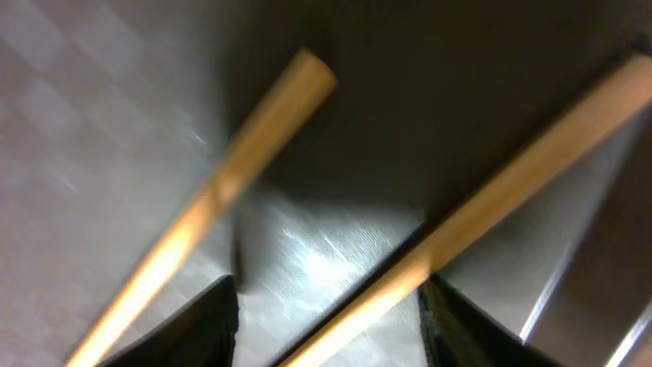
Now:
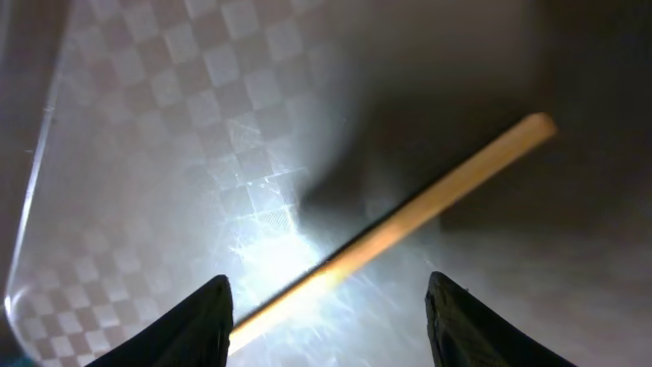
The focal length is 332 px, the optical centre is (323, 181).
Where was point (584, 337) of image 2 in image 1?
[386, 240]
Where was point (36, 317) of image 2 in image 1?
out of view
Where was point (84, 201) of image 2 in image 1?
out of view
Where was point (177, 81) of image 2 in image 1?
out of view
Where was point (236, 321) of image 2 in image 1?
[47, 363]
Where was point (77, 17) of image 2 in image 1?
out of view
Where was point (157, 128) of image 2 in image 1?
out of view
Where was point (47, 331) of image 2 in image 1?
out of view
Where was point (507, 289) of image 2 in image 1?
[274, 219]
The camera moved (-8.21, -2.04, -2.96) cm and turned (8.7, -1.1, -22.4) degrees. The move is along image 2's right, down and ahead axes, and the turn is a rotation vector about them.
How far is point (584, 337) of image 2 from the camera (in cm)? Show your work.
Match in image 1: (386, 240)
Lens distortion: small
With the camera's turn undone = (386, 240) rotated by (-8.7, 1.1, 22.4) degrees = (357, 315)
Shift in x = 357 - 584 = -227 px
Pixels from centre = 357 - 323 = 34 px
Depth = (focal length × move right - pixels from centre × move ahead) / shift = (332 × (-8.21) - 34 × (-2.96)) / (-227) = (-2725.72 - (-100.64)) / (-227) = -2625.08 / (-227) = 11.6 cm
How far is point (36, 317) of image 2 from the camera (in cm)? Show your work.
Match in image 1: out of view, so can't triangulate
Depth ≈ 17.1 cm
